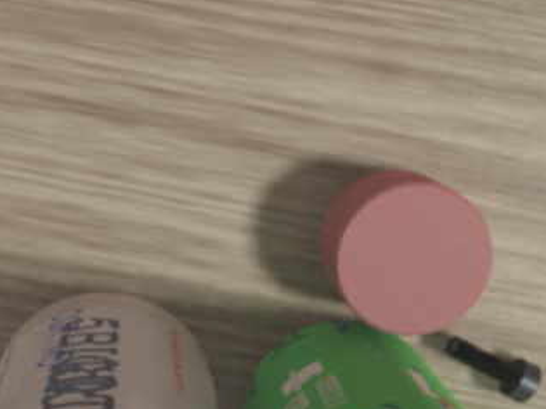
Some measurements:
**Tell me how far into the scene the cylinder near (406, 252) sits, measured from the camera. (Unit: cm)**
26.7cm

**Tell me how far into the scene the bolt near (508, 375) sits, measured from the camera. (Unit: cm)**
29.2cm

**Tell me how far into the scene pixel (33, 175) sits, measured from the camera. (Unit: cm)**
27.5cm

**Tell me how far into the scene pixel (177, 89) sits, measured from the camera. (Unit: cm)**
27.6cm

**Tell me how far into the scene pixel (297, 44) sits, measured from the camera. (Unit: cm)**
27.8cm

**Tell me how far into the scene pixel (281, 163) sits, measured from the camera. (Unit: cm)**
28.2cm

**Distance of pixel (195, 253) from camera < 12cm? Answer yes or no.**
No

